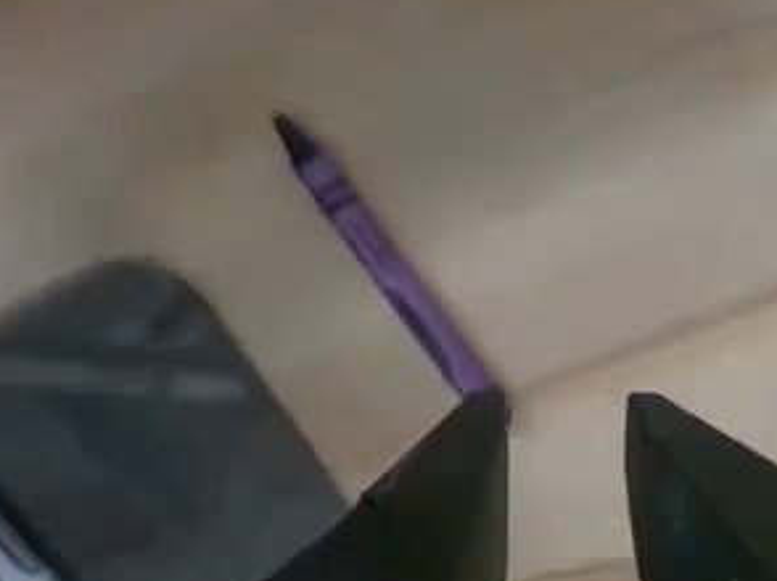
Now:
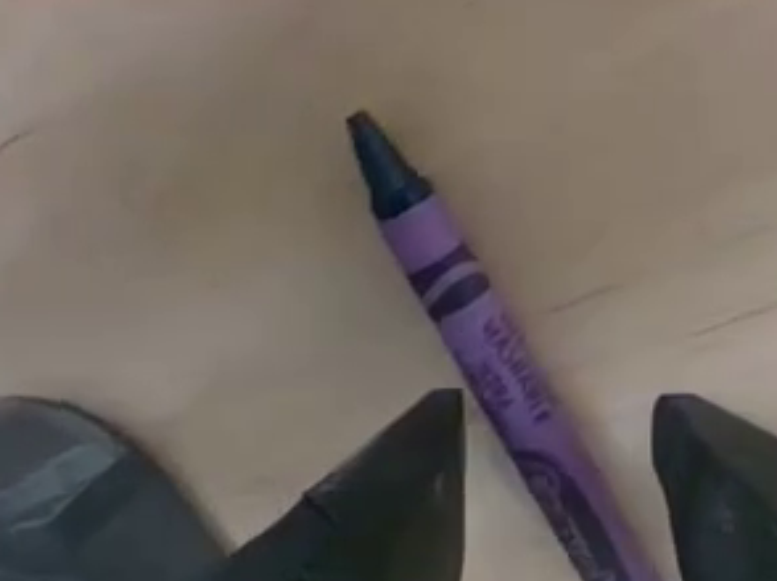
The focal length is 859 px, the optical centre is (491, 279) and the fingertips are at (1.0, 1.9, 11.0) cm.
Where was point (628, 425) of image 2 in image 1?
[450, 276]
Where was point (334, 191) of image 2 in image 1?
[273, 146]
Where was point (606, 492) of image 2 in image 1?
[440, 314]
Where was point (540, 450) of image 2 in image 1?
[395, 287]
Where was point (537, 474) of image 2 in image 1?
[396, 300]
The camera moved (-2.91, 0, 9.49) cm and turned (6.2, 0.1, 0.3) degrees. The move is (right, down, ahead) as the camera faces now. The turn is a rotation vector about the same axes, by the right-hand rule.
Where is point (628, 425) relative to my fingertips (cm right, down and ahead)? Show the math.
In image 1: (450, 276)
Lens distortion: small
With the camera's turn undone = (450, 276) rotated by (-6.2, -0.1, -0.3) degrees = (448, 370)
Shift in x = 448 - 628 = -180 px
Pixels from centre = 448 - 491 = -43 px
Depth = (focal length * move right - pixels from centre * move ahead) / shift = (859 * (-2.91) - (-43) * 9.49) / (-180) = (-2499.69 - (-408.07)) / (-180) = -2091.62 / (-180) = 11.6 cm
Right of the camera = (x - centre x) * depth / focal length = (628 - 491) * 11.6 / 859 = 1.9 cm
Down from the camera = (y - centre y) * depth / focal length = (425 - 279) * 11.6 / 859 = 2.0 cm
From the fingertips = (right, down, depth) - fingertips = (1.9, 2.0, 11.6) - (1.0, 1.9, 11.0) = (0.9, 0.1, 0.6) cm
Is that point where the fingertips would close? maybe
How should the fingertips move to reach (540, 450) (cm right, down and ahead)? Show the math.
In image 1: (395, 287)
Lens distortion: small
With the camera's turn undone = (395, 287) rotated by (-6.2, -0.1, -0.3) degrees = (393, 381)
Shift in x = 393 - 540 = -147 px
Pixels from centre = 393 - 491 = -98 px
Depth = (focal length * move right - pixels from centre * move ahead) / shift = (859 * (-2.91) - (-98) * 9.49) / (-147) = (-2499.69 - (-930.02)) / (-147) = -1569.67 / (-147) = 10.7 cm
Right of the camera = (x - centre x) * depth / focal length = (540 - 491) * 10.7 / 859 = 0.6 cm
Down from the camera = (y - centre y) * depth / focal length = (450 - 279) * 10.7 / 859 = 2.1 cm
From the fingertips = (right, down, depth) - fingertips = (0.6, 2.1, 10.7) - (1.0, 1.9, 11.0) = (-0.4, 0.2, -0.3) cm
Is that point where the fingertips would close? yes
